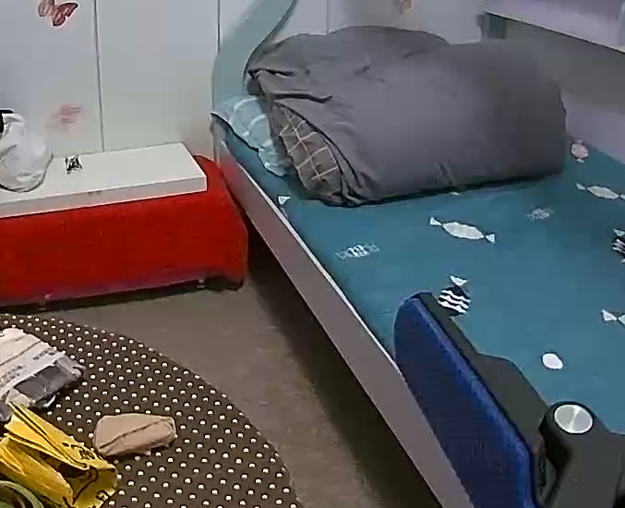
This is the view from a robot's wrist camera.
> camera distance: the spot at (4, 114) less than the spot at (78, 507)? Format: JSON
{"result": false}
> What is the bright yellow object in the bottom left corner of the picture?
It is a crumpled yellow plastic bag or wrapper with dark markings.
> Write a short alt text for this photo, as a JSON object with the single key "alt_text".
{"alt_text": "A bedroom with a teal fish-print bed, a red bench with a white board on top, and a round dotted surface holding a few items."}
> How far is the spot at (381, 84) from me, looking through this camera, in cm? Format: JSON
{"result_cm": 149}
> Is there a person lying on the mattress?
No, nobody is lying on the mattress.
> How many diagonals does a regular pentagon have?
Five diagonals
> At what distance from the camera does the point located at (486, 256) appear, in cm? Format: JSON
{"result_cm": 127}
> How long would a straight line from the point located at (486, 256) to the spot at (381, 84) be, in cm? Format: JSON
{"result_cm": 55}
